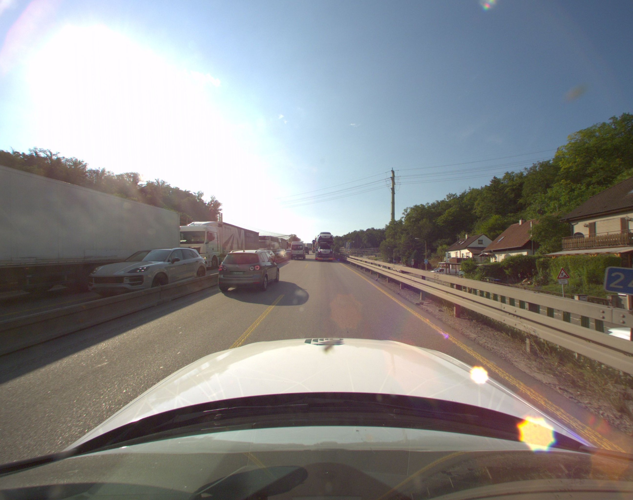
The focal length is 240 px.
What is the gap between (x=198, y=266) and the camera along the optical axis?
36.2 ft

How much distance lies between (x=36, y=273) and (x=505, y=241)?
47.2m

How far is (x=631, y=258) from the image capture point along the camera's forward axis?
18.6 metres

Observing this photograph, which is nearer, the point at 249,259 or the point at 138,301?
the point at 138,301

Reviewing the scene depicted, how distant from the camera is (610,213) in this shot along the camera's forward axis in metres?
20.0

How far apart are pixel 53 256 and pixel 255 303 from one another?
719 centimetres

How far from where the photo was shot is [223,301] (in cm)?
729

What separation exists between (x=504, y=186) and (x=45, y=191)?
8307 cm

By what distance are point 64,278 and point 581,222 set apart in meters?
37.0

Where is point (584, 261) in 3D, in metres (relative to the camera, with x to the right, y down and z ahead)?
(20.13, 1.00, 18.10)

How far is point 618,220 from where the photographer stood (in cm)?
1947

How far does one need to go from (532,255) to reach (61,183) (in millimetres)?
36968

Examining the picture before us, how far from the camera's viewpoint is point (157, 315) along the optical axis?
5.75 meters

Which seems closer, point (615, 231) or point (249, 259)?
point (249, 259)

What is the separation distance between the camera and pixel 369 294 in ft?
26.7

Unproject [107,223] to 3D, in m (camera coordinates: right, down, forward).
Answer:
(-8.94, -1.05, 9.91)

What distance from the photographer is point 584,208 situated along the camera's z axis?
22751 mm

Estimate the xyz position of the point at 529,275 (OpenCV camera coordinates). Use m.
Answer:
(23.83, 3.06, 27.06)

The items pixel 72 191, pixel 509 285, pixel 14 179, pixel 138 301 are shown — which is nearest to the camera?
pixel 509 285

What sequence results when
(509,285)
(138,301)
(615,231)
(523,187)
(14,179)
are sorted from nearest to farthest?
(509,285)
(138,301)
(14,179)
(615,231)
(523,187)

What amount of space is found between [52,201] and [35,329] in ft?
21.3

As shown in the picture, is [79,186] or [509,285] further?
[79,186]

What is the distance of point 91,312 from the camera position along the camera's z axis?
16.1 feet
